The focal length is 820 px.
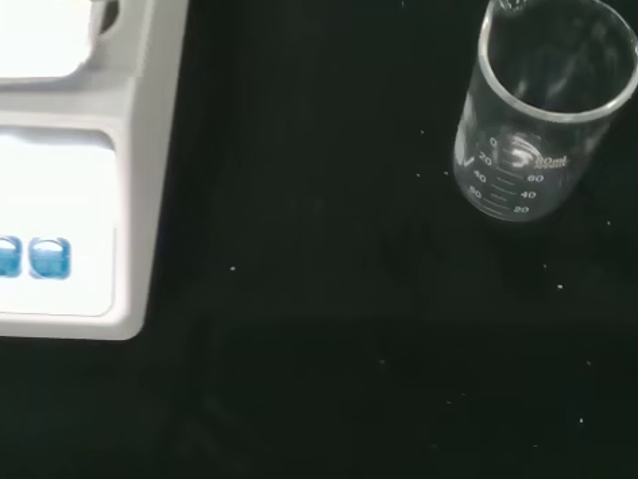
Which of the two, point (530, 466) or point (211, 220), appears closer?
point (530, 466)

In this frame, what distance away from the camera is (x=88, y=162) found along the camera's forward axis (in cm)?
28.4

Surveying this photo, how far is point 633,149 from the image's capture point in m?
0.34

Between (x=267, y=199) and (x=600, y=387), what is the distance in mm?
145

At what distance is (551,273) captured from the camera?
1.032ft

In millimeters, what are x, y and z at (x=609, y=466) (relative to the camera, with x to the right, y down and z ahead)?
(102, 80, 284)

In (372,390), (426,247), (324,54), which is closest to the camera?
(372,390)

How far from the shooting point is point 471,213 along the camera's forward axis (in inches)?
12.81

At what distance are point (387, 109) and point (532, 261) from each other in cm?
8.7

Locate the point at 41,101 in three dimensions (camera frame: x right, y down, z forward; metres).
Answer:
(-0.091, -0.045, 0.279)

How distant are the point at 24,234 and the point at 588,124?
18.9cm

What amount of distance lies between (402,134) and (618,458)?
150 millimetres

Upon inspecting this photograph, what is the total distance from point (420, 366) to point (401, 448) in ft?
0.10

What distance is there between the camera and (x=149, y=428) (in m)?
0.29

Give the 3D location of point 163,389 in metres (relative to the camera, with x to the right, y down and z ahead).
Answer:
(-0.056, 0.054, 0.298)

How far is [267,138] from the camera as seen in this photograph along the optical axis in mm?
340

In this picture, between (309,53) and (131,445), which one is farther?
(309,53)

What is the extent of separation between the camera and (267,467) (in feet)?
0.94

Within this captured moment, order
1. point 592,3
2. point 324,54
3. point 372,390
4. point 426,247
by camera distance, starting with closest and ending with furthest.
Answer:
1. point 592,3
2. point 372,390
3. point 426,247
4. point 324,54

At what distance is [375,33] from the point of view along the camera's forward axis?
0.36 metres

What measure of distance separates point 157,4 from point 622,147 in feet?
0.63

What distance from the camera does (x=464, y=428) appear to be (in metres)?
0.29

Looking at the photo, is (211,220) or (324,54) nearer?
(211,220)
